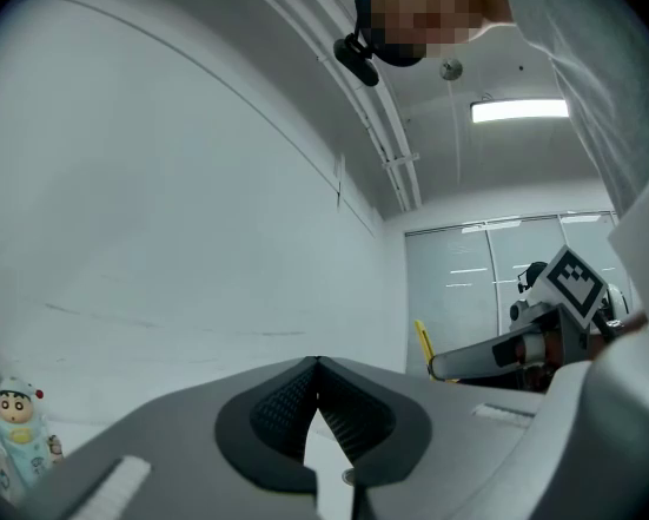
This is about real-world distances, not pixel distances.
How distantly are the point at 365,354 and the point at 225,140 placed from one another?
1.86 m

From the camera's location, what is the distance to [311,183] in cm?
115.3

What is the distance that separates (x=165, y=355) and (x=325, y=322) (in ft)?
2.83

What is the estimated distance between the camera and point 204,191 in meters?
0.56

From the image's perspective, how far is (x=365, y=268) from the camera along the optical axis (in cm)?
173.0

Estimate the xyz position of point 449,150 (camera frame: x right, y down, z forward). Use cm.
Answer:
(194.9, -171.7, 224.2)

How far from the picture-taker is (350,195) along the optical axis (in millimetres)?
1680

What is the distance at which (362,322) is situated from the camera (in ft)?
5.01

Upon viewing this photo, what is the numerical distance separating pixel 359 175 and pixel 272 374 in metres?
2.26

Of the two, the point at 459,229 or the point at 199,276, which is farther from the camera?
the point at 459,229

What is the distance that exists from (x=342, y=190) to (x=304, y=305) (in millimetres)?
1080

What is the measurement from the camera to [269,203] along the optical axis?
82.5 centimetres

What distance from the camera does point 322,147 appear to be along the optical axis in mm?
1356

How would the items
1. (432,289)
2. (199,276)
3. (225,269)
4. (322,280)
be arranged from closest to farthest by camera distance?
(199,276)
(225,269)
(322,280)
(432,289)

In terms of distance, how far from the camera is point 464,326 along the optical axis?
1686 millimetres

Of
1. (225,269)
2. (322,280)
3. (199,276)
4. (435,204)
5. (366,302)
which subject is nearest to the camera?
(199,276)

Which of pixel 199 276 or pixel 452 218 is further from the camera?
pixel 452 218

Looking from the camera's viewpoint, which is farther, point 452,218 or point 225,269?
point 452,218

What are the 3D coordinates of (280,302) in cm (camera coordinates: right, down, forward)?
(-20.5, 20.0, 80.6)

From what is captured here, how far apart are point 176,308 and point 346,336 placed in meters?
1.14

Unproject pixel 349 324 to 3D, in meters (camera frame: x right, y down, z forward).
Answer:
(0.196, 0.504, 1.324)

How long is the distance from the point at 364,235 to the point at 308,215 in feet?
3.02

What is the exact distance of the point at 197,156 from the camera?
0.54m
